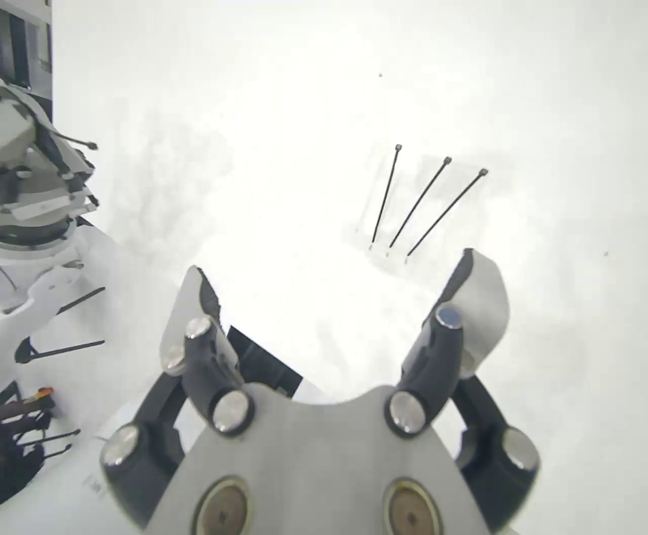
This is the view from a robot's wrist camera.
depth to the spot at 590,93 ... 6.7in
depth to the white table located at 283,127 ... 10.2in
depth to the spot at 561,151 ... 7.2in
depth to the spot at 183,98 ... 11.8in
